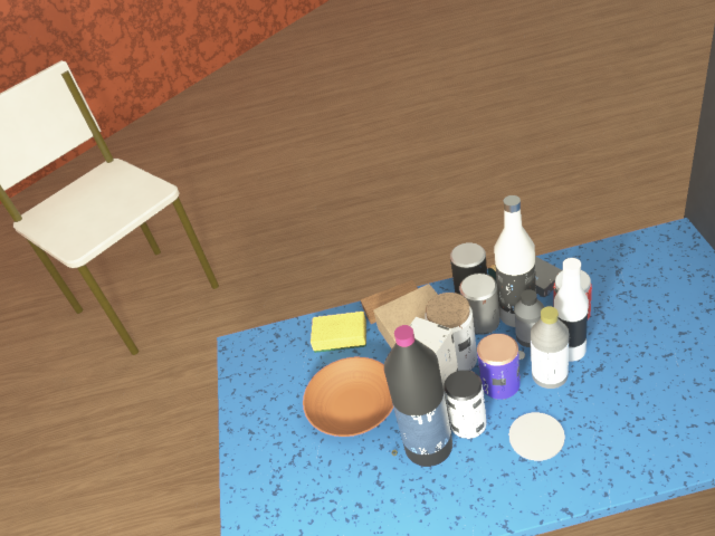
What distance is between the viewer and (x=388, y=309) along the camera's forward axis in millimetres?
1459

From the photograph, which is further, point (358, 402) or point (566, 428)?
point (358, 402)

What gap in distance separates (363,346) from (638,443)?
563 mm

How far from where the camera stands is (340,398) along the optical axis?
4.564ft

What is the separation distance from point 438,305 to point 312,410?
31.5 centimetres

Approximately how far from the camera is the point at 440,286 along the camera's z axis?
156.5 cm

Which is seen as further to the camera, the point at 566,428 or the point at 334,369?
the point at 334,369

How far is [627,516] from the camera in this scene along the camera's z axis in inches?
70.05

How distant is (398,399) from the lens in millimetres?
1130

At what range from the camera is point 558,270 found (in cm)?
149.5

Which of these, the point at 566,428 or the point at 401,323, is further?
the point at 401,323

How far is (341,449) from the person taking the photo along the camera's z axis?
1310mm

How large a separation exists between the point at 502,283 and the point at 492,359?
182 mm

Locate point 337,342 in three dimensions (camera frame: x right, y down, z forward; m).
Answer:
(-0.040, 0.154, 1.470)

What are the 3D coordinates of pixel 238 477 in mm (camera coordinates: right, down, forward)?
(-218, 384, 1310)

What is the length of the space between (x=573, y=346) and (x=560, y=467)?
0.777 feet

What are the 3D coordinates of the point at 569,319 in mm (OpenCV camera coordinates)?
(385, 94, 1275)

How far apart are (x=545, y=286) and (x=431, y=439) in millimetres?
459

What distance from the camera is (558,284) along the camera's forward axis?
136.8 cm

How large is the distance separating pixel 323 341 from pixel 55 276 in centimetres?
155.6

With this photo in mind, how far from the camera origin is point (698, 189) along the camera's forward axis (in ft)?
4.883
